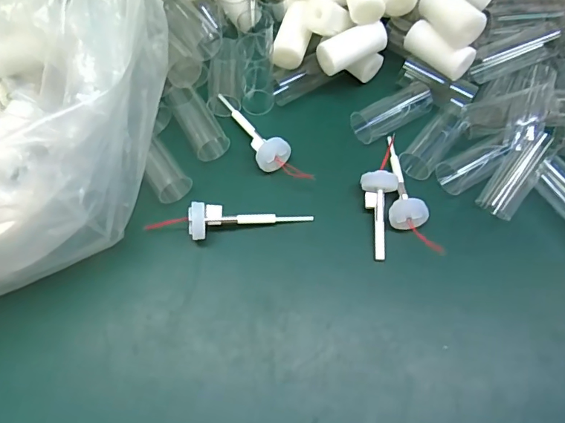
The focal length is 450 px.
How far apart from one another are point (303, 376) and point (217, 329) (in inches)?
1.97

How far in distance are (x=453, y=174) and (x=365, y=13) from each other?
0.108 m

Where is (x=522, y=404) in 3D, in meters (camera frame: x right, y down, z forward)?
(0.117, 0.094, 0.219)

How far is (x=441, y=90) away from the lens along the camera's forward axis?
0.280 m

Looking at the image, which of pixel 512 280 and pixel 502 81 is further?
pixel 502 81

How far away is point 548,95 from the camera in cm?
27.0

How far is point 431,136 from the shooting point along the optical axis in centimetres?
27.8

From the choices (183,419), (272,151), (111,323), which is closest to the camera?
(183,419)

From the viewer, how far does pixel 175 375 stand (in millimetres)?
223

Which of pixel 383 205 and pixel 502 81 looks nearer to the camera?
pixel 383 205

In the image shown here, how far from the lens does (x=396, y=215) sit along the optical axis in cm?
24.9

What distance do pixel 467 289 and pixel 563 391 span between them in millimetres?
64

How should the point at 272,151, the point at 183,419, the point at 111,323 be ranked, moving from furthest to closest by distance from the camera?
1. the point at 272,151
2. the point at 111,323
3. the point at 183,419

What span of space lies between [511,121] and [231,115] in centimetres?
17.3

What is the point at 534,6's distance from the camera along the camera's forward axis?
305 millimetres

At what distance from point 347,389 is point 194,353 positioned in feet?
0.257

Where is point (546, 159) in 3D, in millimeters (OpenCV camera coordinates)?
(146, -29, 249)

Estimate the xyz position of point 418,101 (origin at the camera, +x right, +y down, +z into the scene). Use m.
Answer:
(0.085, -0.069, 0.282)

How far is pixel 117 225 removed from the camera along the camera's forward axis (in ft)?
0.792

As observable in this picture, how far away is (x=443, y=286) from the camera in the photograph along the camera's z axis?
243 mm

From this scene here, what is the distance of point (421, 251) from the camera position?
9.85 inches

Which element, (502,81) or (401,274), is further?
(502,81)

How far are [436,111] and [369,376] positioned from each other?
163 millimetres
